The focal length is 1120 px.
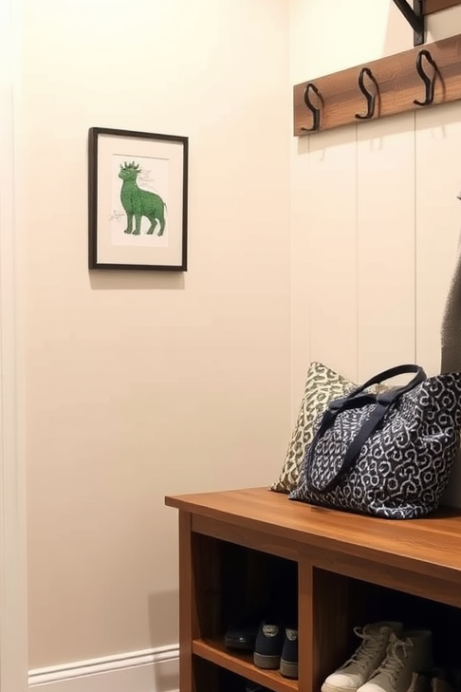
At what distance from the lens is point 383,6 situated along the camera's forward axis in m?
3.08

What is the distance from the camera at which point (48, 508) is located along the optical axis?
9.77ft

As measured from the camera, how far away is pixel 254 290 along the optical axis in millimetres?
3379

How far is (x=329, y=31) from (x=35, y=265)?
3.58 ft

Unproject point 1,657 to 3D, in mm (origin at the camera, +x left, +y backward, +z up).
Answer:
(597, -2880, -810)

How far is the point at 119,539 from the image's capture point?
3.10m

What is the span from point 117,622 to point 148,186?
1.21 m

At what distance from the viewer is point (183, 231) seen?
3.22 meters

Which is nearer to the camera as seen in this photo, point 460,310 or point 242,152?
point 460,310

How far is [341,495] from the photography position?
2682mm

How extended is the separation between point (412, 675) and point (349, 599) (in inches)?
10.2

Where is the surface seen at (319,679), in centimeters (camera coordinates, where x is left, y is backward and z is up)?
(-20, -250, -75)

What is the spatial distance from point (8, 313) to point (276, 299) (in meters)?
0.88

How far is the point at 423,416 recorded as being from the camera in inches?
101

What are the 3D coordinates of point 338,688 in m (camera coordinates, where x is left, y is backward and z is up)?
(-0.24, -2.41, -0.75)

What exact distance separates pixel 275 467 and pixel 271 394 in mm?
224

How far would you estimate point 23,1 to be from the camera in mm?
2969

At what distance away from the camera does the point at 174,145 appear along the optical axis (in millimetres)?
3208

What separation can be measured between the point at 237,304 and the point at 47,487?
2.62 feet

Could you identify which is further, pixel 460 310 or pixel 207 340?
pixel 207 340
